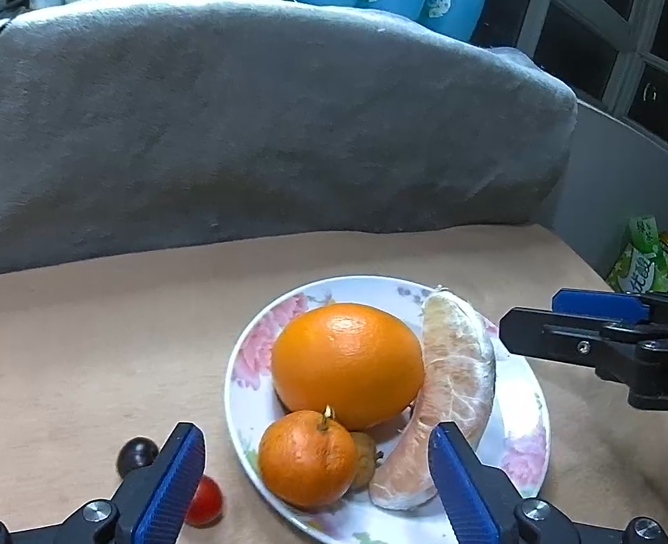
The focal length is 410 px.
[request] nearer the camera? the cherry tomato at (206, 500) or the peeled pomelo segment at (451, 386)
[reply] the cherry tomato
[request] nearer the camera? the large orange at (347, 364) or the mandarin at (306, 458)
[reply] the mandarin
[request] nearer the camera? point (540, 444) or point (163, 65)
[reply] point (540, 444)
